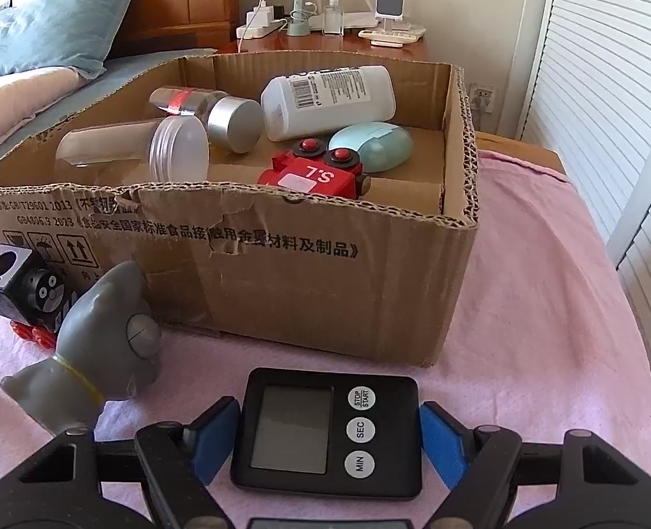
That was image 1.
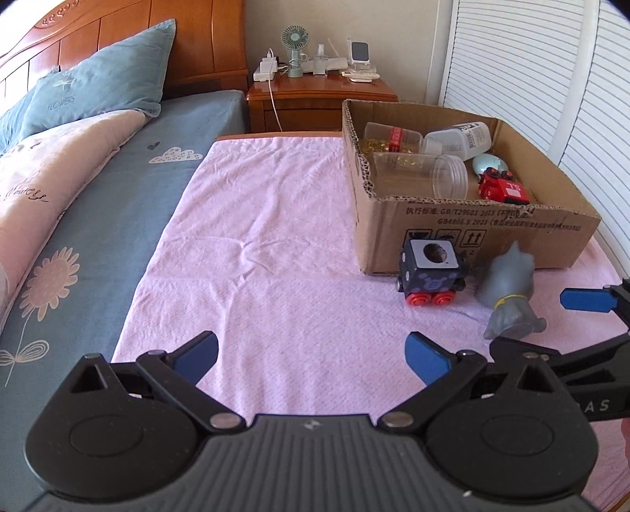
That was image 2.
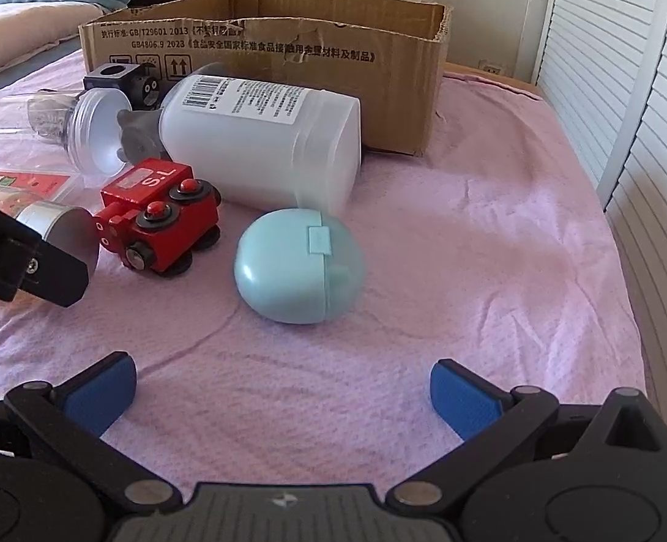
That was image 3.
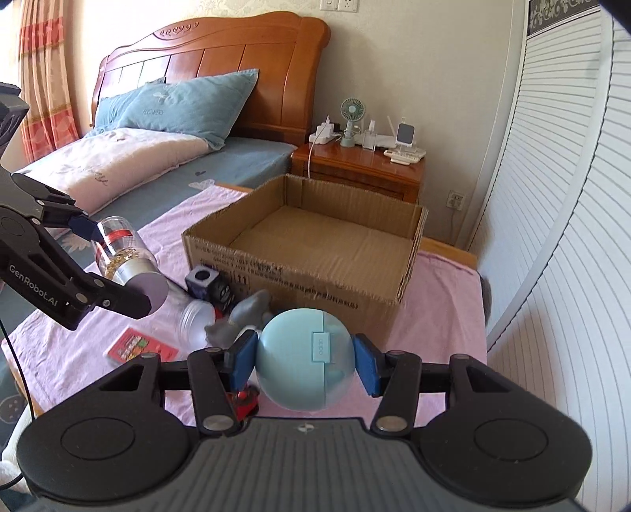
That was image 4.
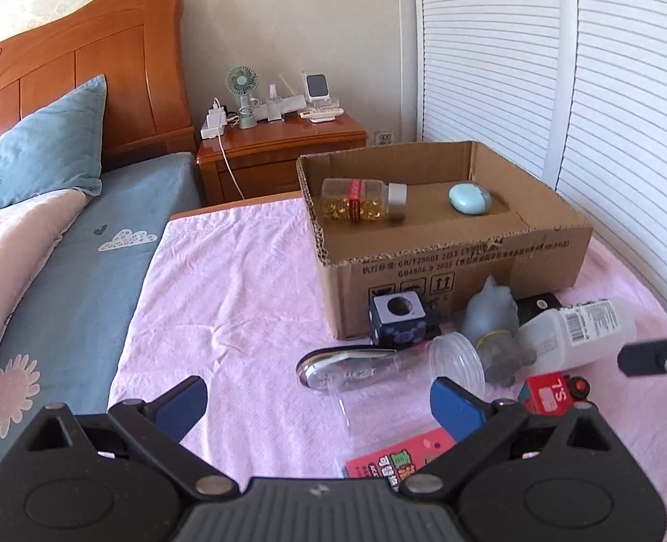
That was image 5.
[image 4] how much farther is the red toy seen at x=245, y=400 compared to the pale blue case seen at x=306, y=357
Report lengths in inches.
The red toy seen at x=245, y=400 is 4.0in farther back.

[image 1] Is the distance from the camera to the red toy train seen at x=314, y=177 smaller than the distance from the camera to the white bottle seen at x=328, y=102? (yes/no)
Yes.

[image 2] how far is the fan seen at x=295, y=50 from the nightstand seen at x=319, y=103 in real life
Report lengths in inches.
Close to 11.2in.

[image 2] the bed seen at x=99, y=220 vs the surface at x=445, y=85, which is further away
Looks like the surface at x=445, y=85.

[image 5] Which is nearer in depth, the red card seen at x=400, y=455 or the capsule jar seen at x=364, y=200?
Looks like the red card.

